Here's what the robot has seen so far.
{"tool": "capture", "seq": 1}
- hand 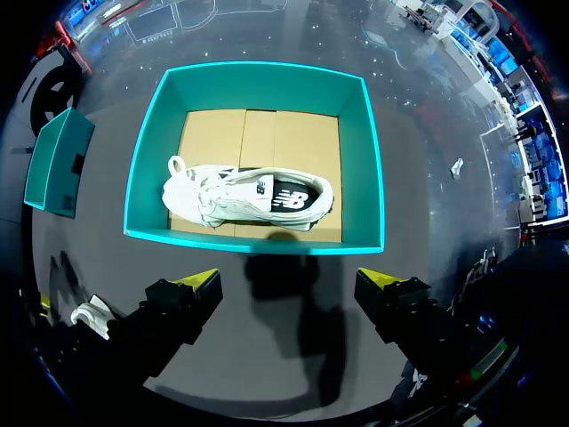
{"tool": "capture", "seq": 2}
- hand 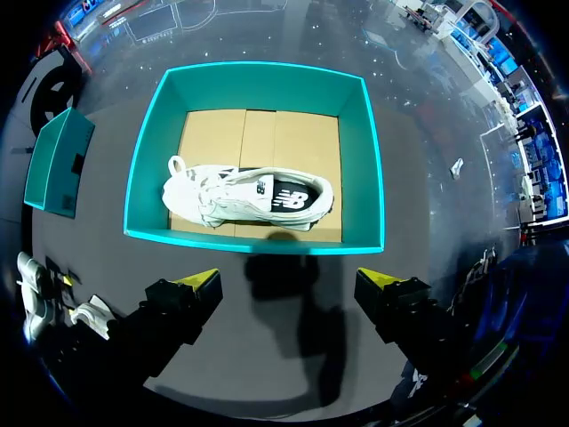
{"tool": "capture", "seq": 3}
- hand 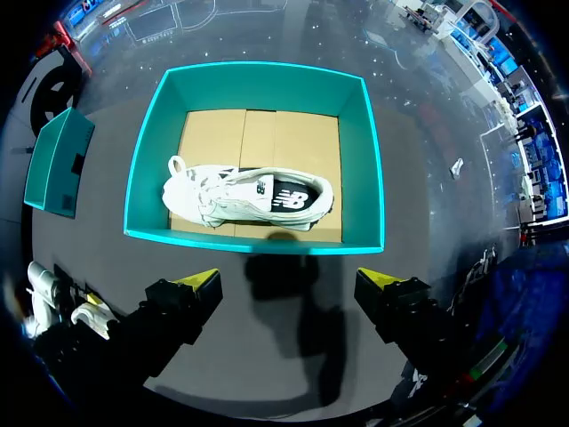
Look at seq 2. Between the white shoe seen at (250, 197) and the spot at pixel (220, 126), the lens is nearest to the white shoe seen at (250, 197).
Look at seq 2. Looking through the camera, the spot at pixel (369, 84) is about 44.3 centimeters away.
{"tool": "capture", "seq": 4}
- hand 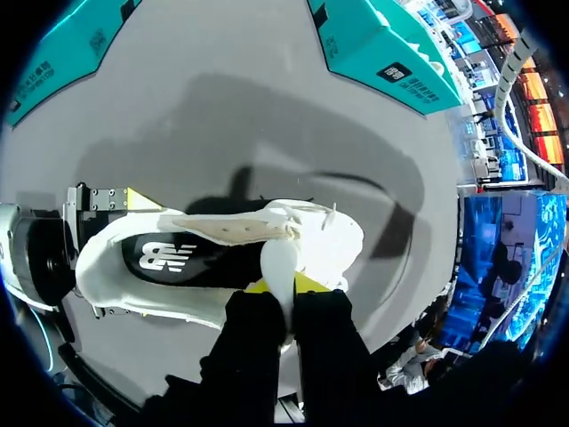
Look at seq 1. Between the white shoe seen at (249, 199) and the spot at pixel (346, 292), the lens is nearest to the white shoe seen at (249, 199).
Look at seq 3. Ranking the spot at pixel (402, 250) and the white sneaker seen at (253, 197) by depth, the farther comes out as the spot at pixel (402, 250).
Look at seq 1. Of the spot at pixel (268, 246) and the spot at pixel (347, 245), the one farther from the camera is the spot at pixel (347, 245).
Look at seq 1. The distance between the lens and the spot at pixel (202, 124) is 35.8 centimeters.
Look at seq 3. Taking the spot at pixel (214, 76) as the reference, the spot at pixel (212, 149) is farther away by 8.7 centimeters.
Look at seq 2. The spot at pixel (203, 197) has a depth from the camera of 26.1 centimeters.
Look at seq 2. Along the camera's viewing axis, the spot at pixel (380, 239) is 23.4 centimeters out.
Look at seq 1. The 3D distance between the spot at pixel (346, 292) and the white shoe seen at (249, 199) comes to 27.6 centimeters.
